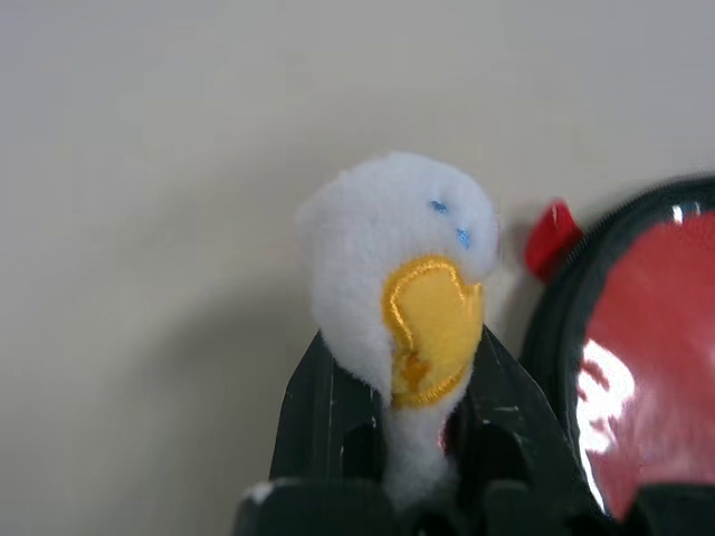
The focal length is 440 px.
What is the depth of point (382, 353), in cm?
6.4
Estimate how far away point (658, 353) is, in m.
0.131
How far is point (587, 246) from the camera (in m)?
0.147
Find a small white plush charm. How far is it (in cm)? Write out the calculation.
Position in the image: (400, 233)
Edges: (326, 343), (482, 315)
Size in pixels = √((482 - 326)² + (343 - 315)²) = 158 px
True size ≈ 2.4 cm
Distance = focal length · true size / size in pixels = 440 · 2.4 / 158 = 6.7 cm
